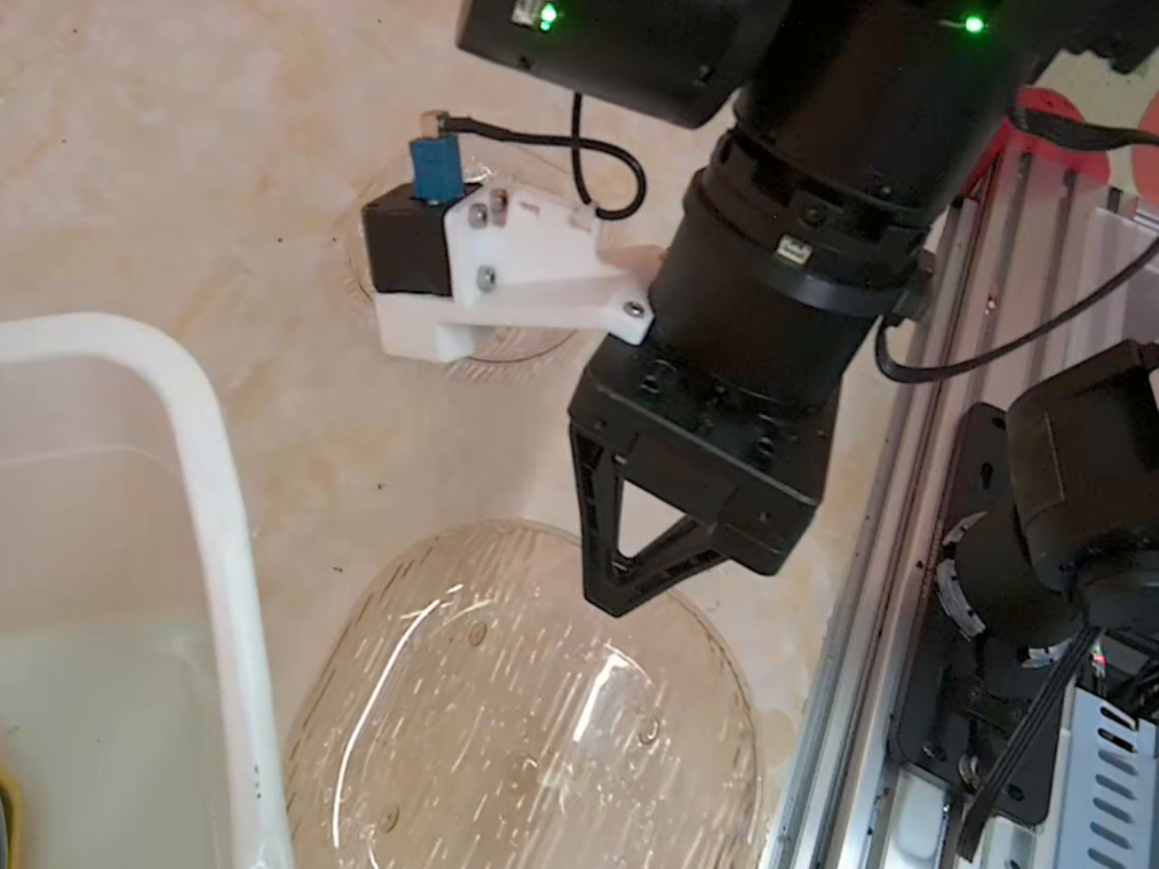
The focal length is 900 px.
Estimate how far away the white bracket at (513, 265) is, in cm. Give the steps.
Real size ~ 4.1 cm
Endpoints: (506, 187), (520, 325)
Apparent size = sqrt((520 - 506)**2 + (325 - 187)**2) = 139 px
Depth = focal length * real size / apparent size = 900 * 4.1 / 139 = 26.5 cm
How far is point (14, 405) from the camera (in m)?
0.27
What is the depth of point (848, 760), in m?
0.41
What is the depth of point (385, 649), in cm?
40.9
